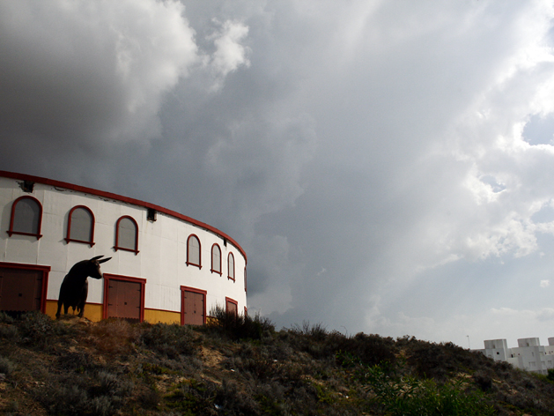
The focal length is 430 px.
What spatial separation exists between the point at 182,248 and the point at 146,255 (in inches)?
103

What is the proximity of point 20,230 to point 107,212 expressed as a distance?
152 inches

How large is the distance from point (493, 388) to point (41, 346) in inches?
715

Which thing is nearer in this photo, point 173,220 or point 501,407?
point 501,407

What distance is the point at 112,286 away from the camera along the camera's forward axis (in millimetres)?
20300

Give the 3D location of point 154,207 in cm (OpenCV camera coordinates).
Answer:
(-652, -2, 2316)

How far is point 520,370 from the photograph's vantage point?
26.2 m

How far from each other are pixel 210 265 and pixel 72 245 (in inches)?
352

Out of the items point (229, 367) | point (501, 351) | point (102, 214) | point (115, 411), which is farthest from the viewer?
point (501, 351)

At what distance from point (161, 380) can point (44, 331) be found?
4579mm

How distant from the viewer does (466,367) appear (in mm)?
21859

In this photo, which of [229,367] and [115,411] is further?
[229,367]

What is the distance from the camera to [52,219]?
19.1 metres

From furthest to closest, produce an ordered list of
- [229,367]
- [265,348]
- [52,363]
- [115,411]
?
[265,348] > [229,367] > [52,363] > [115,411]

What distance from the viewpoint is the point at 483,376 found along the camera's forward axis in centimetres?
1958

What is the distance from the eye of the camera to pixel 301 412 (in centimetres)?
1218

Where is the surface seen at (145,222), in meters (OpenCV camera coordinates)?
(-6.82, 0.76, 22.60)

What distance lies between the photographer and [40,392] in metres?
9.94

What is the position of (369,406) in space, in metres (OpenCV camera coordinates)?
(2.85, 6.12, 13.27)

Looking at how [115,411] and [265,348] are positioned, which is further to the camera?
[265,348]

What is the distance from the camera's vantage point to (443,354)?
22204 mm

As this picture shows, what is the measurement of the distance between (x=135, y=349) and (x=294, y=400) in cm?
540

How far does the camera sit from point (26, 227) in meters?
18.4
